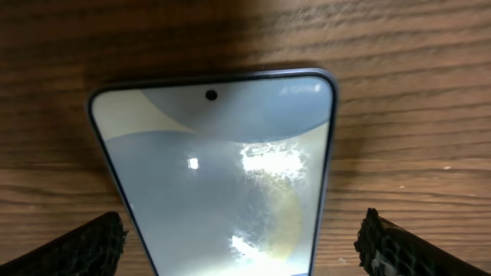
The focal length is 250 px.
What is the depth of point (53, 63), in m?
0.07
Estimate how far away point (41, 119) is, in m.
0.08
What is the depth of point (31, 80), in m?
0.07
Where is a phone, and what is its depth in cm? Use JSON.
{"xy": [215, 142], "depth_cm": 8.1}
